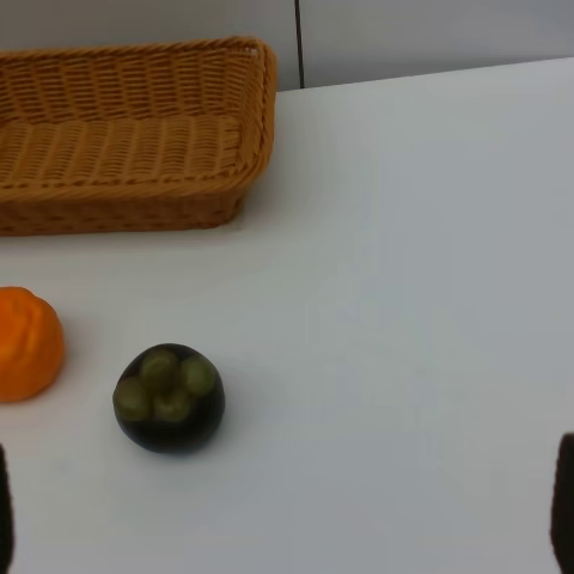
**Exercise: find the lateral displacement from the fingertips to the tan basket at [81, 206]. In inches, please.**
Roughly 4.5 inches left.

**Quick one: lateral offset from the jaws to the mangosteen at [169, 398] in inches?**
My estimate is 1.8 inches left.

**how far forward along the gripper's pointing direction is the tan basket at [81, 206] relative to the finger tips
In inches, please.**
15.1 inches in the pointing direction.

